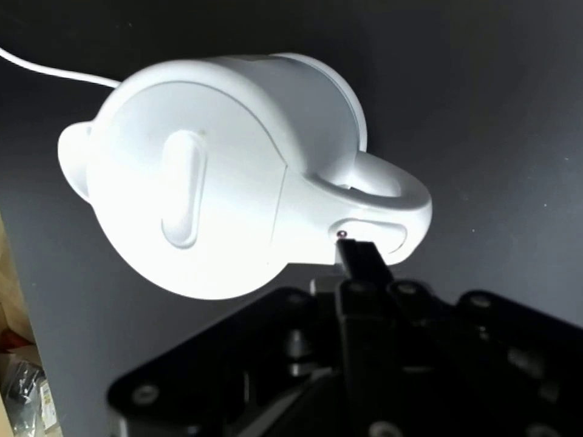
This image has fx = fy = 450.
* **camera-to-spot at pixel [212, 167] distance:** 21.0 centimeters
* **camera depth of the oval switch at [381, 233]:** 21.0 centimeters
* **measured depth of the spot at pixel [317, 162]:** 22.4 centimeters
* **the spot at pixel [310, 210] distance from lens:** 20.7 centimeters
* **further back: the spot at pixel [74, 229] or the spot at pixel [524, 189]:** the spot at pixel [74, 229]
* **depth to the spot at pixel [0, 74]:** 44.4 centimeters
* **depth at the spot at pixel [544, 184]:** 33.8 centimeters
